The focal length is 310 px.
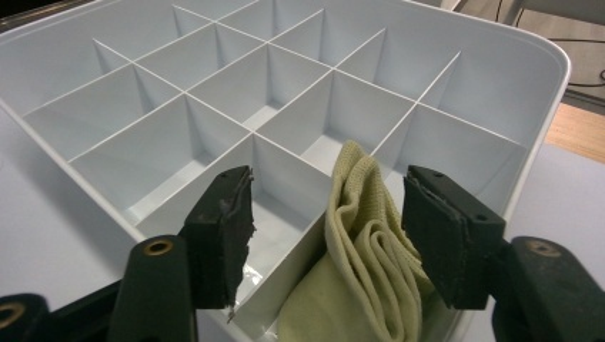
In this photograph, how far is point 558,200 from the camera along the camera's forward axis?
0.692 ft

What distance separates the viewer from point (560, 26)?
75.16 inches

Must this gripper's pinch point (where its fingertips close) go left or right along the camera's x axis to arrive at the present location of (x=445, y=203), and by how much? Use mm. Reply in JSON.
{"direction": "right", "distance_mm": 27}

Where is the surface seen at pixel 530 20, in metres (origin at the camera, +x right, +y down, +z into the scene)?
(1.454, -0.958, 1.962)

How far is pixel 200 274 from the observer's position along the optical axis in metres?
0.071

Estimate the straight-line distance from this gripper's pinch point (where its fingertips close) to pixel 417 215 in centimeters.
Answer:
3.5

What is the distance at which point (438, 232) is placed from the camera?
7.8 cm

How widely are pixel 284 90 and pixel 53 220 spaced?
0.189m

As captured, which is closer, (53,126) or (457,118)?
(457,118)

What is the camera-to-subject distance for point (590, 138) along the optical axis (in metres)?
0.271

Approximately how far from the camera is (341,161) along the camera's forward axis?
12.4 centimetres

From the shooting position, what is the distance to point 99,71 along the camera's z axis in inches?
10.40

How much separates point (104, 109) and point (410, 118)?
8.38 inches

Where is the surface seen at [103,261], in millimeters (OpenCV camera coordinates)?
(-120, 55, 186)

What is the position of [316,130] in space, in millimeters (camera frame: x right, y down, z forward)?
(11, -30, 234)

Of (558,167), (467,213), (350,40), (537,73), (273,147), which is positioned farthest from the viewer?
(350,40)

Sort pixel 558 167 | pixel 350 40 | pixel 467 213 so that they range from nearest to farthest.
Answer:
pixel 467 213 < pixel 558 167 < pixel 350 40

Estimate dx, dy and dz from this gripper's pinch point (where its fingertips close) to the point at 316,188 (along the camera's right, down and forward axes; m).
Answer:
(-0.001, 0.003, 0.056)

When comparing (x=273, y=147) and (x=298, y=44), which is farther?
(x=298, y=44)

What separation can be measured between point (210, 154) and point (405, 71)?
0.173 metres

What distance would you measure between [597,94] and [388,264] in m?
2.058

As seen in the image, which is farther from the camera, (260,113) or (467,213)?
(260,113)

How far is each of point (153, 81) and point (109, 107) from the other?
4.0 centimetres

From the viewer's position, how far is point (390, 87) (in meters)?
0.278

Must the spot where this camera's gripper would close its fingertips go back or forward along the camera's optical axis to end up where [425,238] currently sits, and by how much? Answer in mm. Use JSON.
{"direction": "back", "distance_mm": 28}

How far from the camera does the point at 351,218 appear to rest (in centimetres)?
11.8

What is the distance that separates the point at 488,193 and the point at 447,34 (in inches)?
4.65
